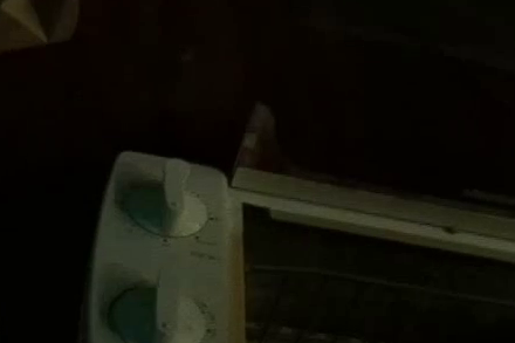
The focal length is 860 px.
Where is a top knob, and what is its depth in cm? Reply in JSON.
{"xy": [169, 211], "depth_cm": 40.6}
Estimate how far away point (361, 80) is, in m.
0.439
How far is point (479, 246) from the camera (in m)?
0.470
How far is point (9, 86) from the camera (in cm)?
44.8
